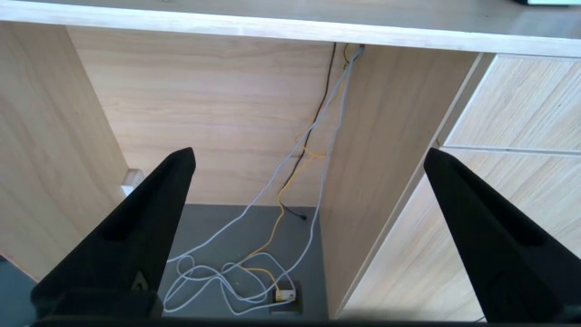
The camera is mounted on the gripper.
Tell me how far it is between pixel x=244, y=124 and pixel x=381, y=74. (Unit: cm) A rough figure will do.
53 centimeters
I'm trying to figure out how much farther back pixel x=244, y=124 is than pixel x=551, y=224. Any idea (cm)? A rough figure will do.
50 centimeters
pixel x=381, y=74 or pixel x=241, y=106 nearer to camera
pixel x=381, y=74
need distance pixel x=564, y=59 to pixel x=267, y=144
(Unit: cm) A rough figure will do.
87 centimeters
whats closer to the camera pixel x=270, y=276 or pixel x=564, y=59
pixel x=564, y=59
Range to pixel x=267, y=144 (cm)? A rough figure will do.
111 centimeters
